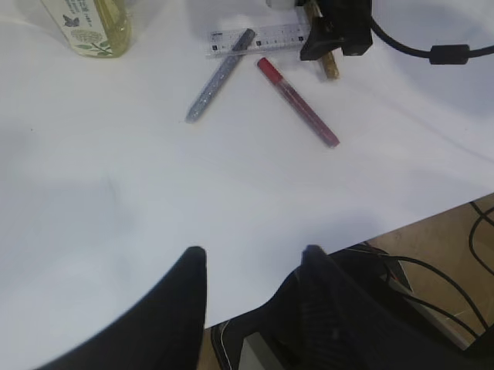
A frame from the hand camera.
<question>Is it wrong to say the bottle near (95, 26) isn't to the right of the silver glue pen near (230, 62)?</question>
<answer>No</answer>
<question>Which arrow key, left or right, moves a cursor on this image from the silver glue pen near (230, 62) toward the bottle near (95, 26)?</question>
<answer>Left</answer>
